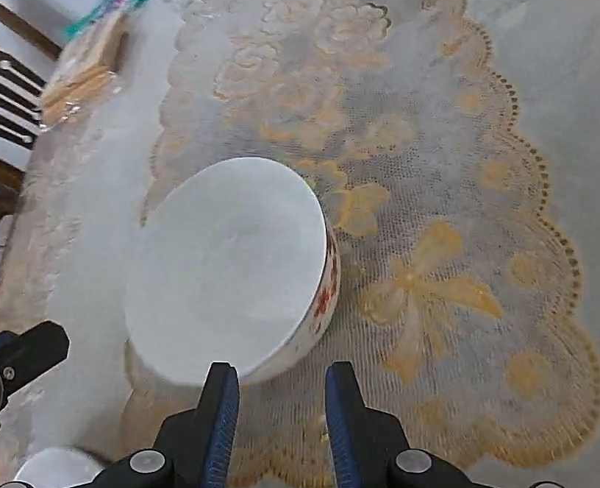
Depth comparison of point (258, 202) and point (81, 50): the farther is point (81, 50).
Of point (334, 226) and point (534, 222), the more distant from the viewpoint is point (334, 226).
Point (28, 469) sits 25.0 cm from the camera.
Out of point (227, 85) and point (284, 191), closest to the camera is point (284, 191).
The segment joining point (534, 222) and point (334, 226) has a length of 12.0 cm.
